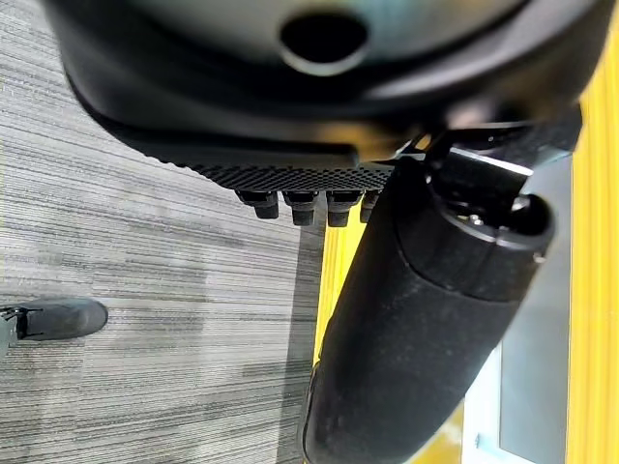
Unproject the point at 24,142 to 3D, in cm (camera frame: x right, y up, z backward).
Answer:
(-48.6, 16.5, -46.6)

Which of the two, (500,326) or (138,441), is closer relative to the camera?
(500,326)

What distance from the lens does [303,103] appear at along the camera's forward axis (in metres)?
0.051

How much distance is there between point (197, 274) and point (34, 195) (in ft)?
0.926

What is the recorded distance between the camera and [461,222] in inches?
2.41

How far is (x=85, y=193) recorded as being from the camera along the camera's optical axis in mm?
503

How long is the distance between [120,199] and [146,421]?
407 millimetres

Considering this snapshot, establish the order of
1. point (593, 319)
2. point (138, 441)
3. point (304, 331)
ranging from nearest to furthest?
point (593, 319)
point (138, 441)
point (304, 331)

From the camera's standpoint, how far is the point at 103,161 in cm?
52.0

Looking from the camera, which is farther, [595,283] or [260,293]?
[260,293]

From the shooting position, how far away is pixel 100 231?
0.510m

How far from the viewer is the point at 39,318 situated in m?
0.441

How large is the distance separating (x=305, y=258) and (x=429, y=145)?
2.219ft

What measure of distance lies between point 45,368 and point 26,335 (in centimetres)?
6.7

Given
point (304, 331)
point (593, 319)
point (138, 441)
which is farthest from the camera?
point (304, 331)

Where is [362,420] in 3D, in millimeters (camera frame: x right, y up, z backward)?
(11, -53, -88)

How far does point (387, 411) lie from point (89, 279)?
589mm

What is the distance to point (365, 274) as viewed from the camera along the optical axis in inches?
3.02

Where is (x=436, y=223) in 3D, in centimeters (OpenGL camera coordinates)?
(2.4, 0.4, -6.2)

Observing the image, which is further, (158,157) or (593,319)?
(593,319)

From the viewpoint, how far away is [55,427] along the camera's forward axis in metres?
0.467

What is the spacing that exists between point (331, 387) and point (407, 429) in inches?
0.98

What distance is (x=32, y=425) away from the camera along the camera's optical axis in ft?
1.480
